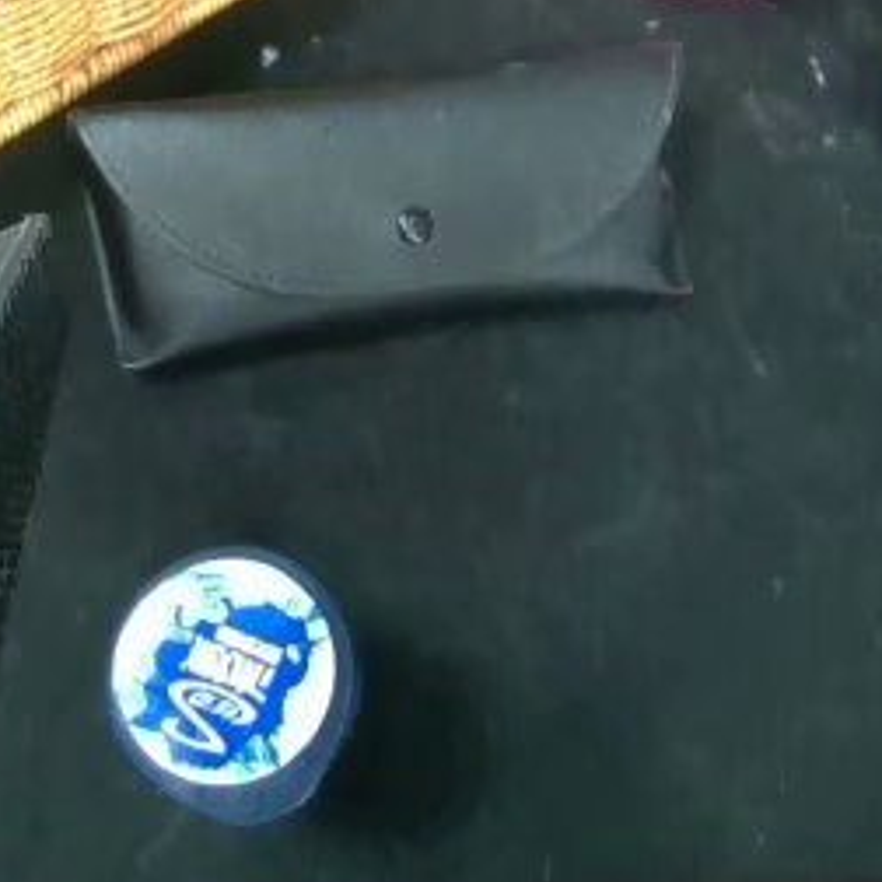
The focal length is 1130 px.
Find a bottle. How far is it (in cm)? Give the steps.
Position in the image: (229, 677)
Edge pixels: (144, 590), (325, 771)
Span in pixels = √((325 - 144)² + (771 - 590)²) = 256 px
True span ≈ 4.7 cm
Depth = focal length × true span / span in pixels = 1130 × 4.7 / 256 = 20.7 cm
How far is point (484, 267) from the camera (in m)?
0.306
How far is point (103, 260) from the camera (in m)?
0.314
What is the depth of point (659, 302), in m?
0.331
